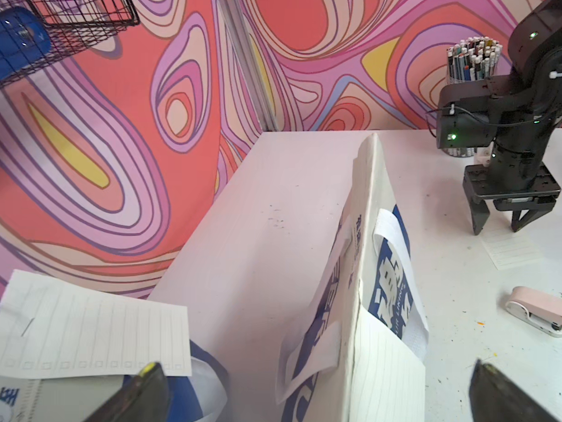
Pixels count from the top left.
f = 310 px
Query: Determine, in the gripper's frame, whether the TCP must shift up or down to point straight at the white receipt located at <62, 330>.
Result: down
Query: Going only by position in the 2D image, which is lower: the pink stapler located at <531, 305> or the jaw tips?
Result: The jaw tips.
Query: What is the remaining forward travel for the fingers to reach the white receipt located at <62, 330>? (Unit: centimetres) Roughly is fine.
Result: 10
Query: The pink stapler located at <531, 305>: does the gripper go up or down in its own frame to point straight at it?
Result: down
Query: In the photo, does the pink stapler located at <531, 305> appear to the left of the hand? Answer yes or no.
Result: No.
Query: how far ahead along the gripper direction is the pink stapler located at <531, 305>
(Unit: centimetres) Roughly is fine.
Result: 22
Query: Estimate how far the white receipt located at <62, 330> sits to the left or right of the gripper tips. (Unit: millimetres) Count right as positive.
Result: -189
